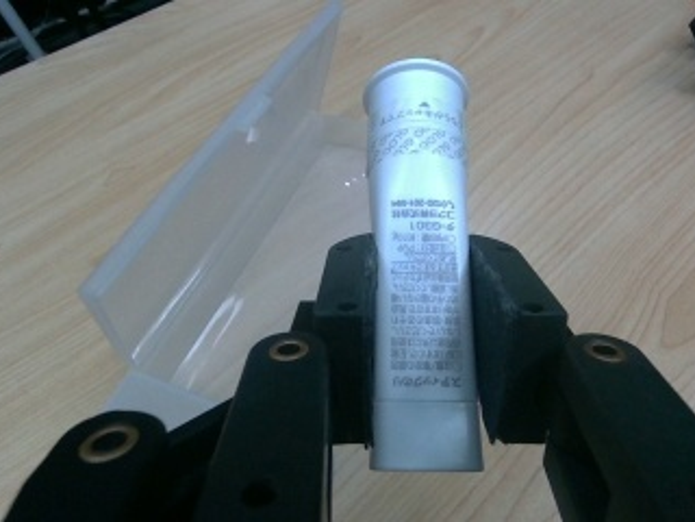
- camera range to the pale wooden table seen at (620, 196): 9.2 inches
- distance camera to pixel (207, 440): 2.7 inches
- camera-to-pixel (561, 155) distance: 10.1 inches
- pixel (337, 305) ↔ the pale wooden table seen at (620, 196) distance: 8.4 inches
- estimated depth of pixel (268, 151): 8.9 inches
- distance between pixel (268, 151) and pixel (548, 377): 7.1 inches
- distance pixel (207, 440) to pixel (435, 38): 13.7 inches
